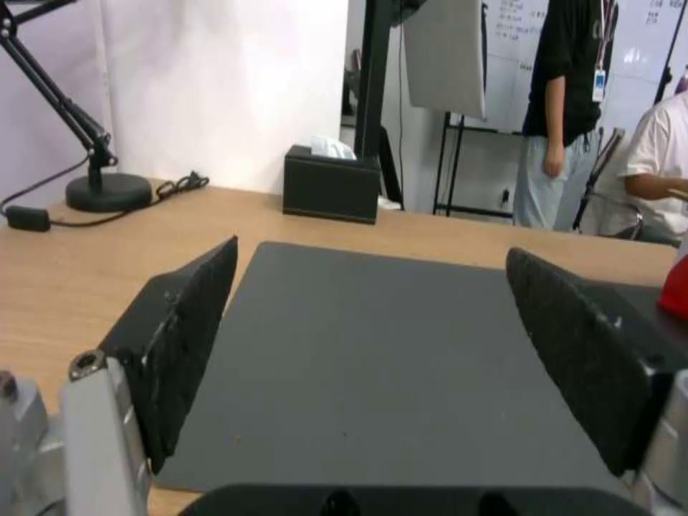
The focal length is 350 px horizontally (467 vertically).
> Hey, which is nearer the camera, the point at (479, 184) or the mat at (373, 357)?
The mat at (373, 357).
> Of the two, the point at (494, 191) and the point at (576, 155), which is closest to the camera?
The point at (576, 155).
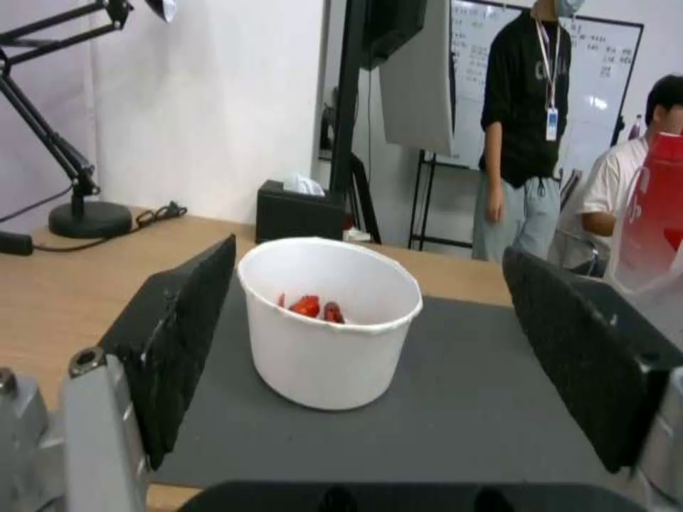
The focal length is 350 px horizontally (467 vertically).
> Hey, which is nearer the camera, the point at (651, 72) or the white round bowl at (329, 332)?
The white round bowl at (329, 332).
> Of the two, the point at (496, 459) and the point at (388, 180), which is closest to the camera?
The point at (496, 459).
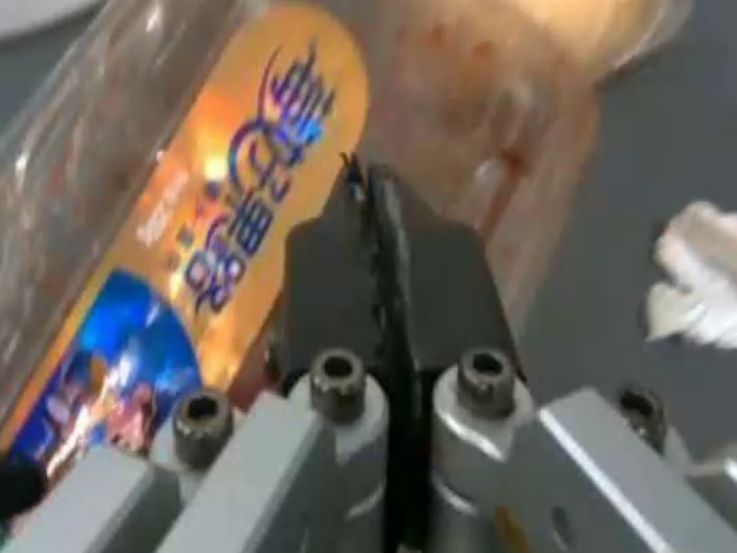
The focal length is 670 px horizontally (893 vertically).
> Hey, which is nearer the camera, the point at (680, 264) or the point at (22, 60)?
The point at (680, 264).
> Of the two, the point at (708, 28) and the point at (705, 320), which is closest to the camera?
The point at (705, 320).
